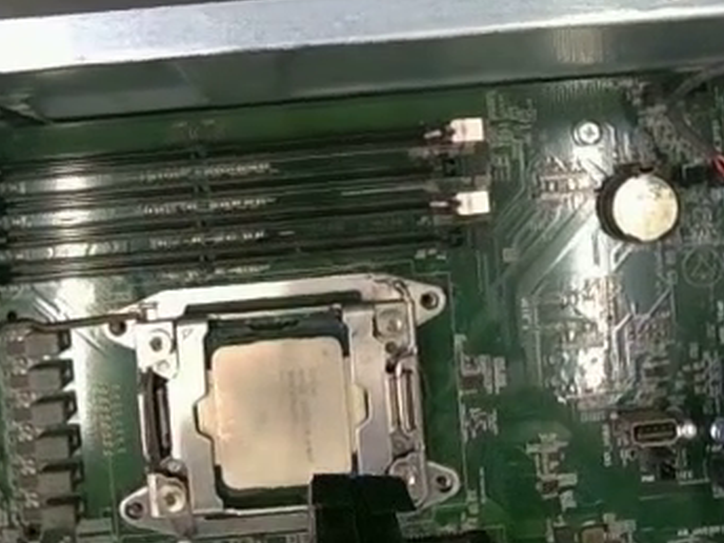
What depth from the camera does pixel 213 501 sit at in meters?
0.254

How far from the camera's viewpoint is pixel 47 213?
0.246 meters

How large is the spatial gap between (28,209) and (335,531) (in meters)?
0.155

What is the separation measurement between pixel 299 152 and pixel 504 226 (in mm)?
67

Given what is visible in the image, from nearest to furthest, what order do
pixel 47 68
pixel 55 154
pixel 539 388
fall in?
pixel 47 68 < pixel 55 154 < pixel 539 388

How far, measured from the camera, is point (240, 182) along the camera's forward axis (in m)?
0.250

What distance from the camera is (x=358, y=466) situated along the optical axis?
0.256 meters

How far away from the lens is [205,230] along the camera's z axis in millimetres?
251

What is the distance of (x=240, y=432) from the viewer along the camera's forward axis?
25.2cm

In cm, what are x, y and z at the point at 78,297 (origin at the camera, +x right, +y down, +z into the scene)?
(-8.7, 0.8, 25.1)

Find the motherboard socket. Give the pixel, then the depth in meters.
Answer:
[278,413], 0.252 meters

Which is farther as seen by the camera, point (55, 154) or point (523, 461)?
point (523, 461)

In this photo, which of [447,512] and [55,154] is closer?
[55,154]

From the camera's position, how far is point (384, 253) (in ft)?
0.842

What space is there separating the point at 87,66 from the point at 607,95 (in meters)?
0.193

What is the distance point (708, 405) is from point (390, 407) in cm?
10.1

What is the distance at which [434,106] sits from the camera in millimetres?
253

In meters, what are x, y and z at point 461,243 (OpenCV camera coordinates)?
(0.030, -0.009, 0.255)
